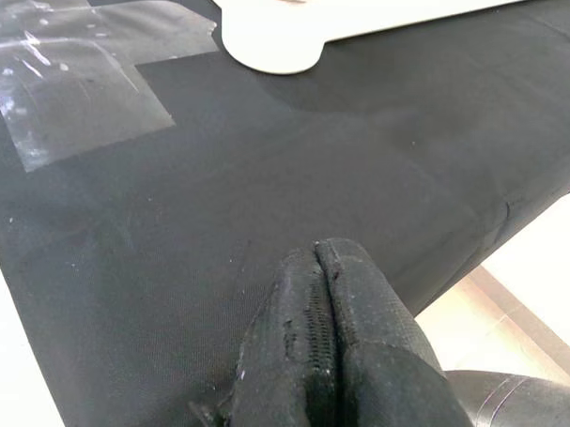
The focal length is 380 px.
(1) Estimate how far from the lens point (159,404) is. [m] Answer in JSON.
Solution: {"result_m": 0.112}
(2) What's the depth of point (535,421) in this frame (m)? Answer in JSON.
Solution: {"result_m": 0.319}
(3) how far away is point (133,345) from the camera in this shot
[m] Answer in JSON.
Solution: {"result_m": 0.124}
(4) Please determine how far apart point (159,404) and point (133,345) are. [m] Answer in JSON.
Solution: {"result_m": 0.022}
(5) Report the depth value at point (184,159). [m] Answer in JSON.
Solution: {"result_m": 0.175}
